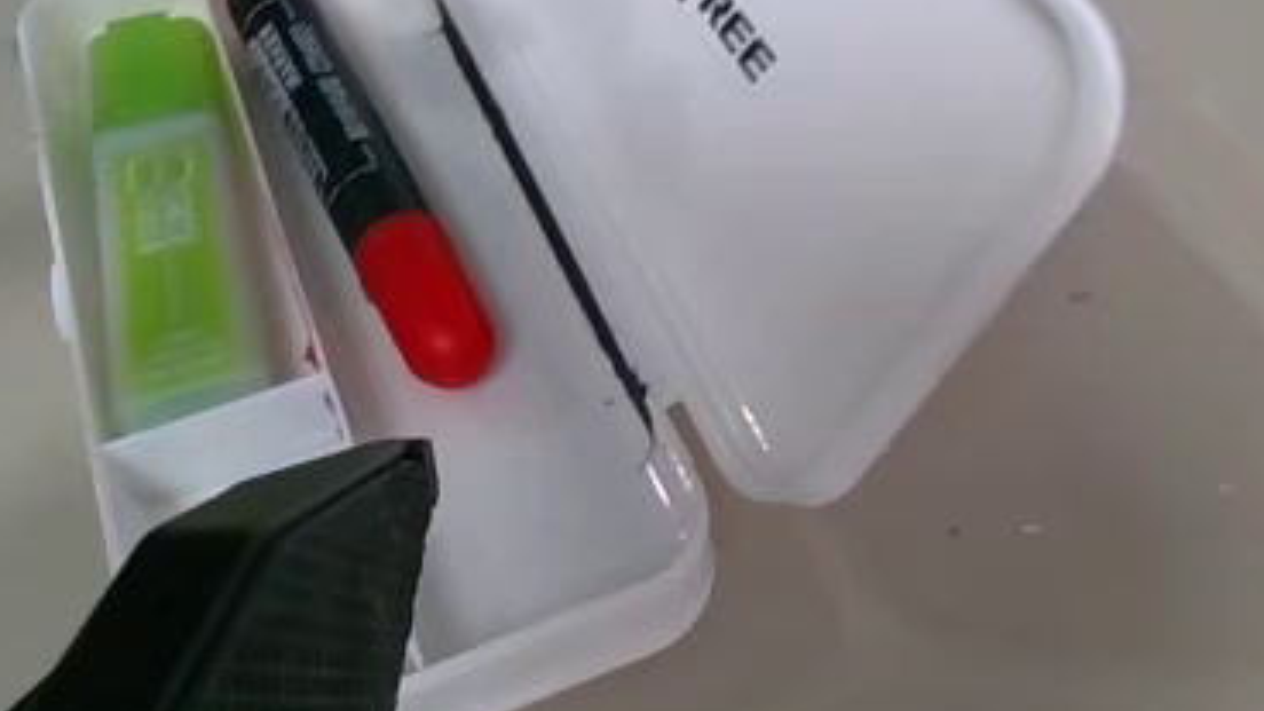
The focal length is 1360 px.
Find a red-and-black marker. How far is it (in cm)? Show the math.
Pixel: (413, 273)
Opposite edges: (321, 195), (397, 154)
Size in pixels = √((397 − 321)² + (195 − 154)²) = 86 px
Real size ≈ 1.6 cm
Depth = focal length × real size ÷ size in pixels = 1360 × 1.6 ÷ 86 = 25.3 cm
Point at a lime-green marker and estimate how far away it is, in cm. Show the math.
Pixel: (183, 348)
Opposite edges: (100, 229), (236, 210)
Size in pixels = √((236 − 100)² + (229 − 210)²) = 137 px
Real size ≈ 2.4 cm
Depth = focal length × real size ÷ size in pixels = 1360 × 2.4 ÷ 137 = 23.8 cm
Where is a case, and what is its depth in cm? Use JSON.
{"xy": [743, 97], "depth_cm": 22.2}
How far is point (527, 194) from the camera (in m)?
0.270
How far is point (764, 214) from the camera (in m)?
0.216
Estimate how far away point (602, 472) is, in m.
0.232
